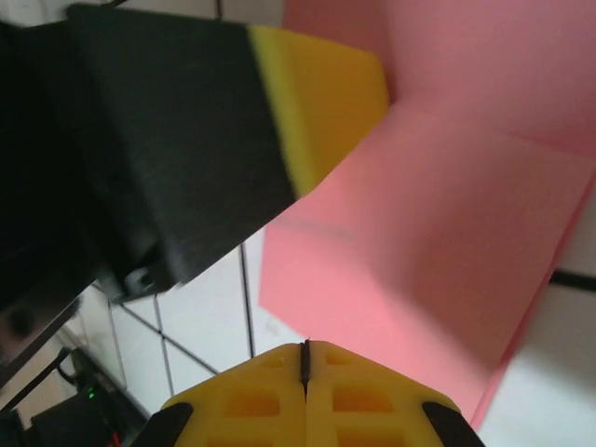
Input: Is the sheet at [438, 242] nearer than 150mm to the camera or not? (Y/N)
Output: Y
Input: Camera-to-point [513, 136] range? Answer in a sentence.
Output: The z-distance from the camera to point [513, 136] is 82mm.
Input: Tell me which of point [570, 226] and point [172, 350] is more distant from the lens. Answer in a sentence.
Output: Comparing point [570, 226] with point [172, 350], the object at greater depth is point [172, 350].
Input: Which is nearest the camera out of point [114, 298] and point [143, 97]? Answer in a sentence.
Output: In this photo, of point [114, 298] and point [143, 97], the one closer to the camera is point [143, 97].
